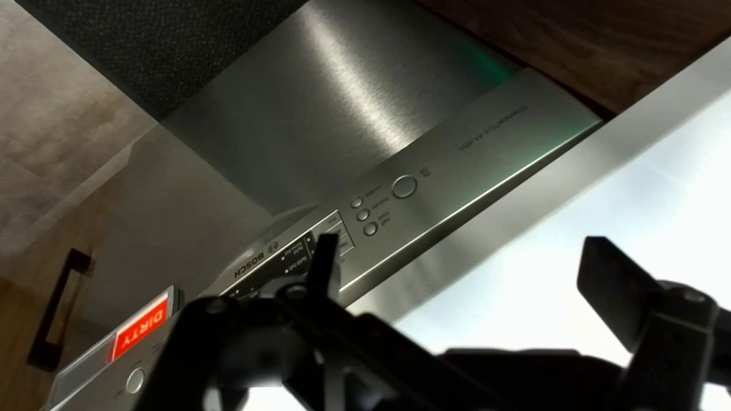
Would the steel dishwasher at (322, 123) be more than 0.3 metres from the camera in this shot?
yes
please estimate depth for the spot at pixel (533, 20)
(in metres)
approx. 0.455 metres
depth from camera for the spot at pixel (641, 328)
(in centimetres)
approx. 12.5 centimetres
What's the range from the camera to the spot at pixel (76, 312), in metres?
approx. 0.649 metres
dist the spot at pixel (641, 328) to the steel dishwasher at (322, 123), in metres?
approx. 0.454 metres
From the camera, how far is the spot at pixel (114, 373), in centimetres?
approx. 43.4 centimetres
